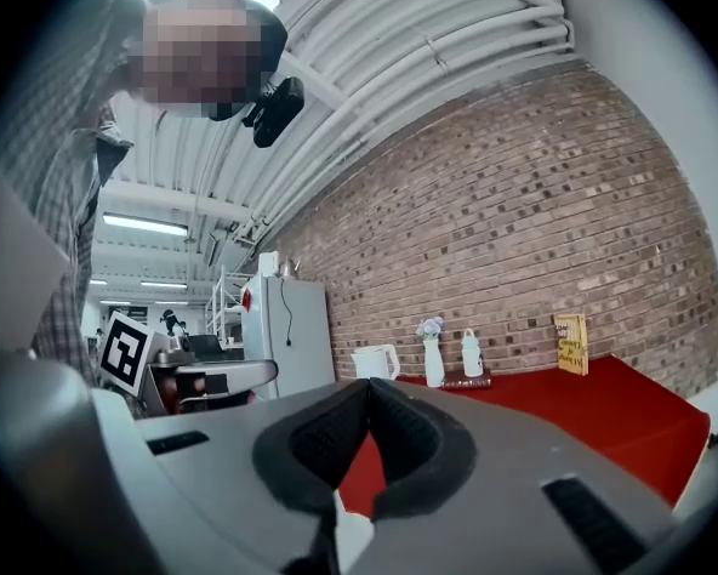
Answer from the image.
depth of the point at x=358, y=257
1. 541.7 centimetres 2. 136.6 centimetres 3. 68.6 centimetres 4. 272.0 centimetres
2
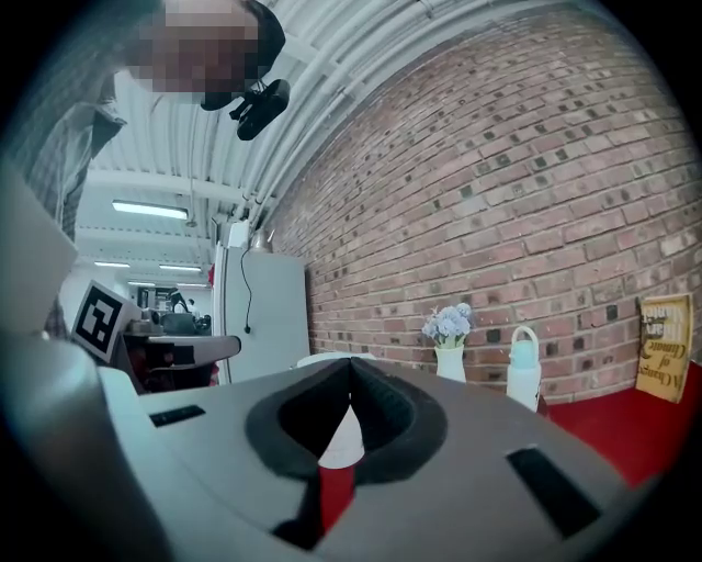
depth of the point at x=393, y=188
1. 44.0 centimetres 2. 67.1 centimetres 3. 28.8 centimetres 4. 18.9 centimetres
2
